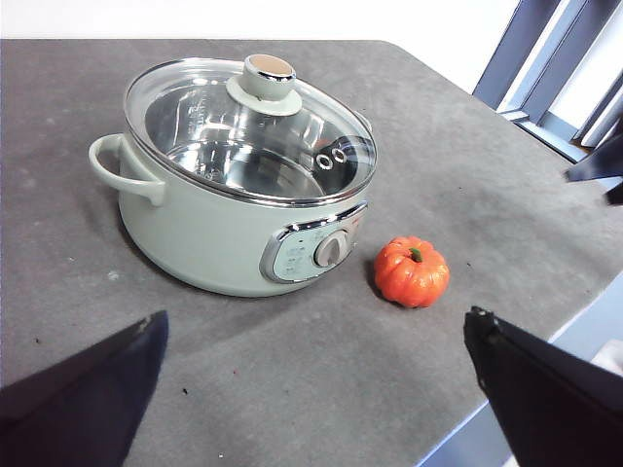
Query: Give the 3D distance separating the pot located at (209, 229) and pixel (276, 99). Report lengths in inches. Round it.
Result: 5 inches
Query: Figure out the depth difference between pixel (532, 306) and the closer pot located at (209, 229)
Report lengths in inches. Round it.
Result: 8 inches
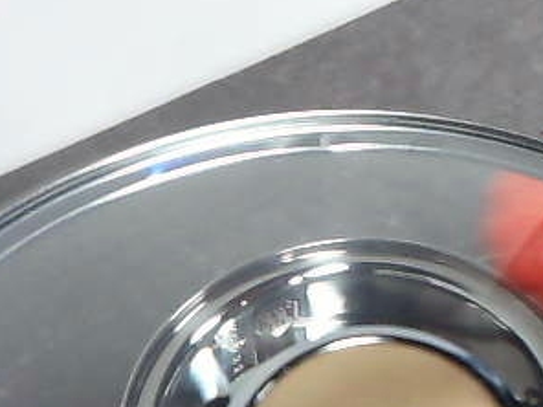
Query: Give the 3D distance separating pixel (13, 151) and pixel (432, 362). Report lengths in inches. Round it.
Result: 30 inches
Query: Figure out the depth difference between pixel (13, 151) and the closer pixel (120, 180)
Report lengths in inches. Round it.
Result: 23 inches
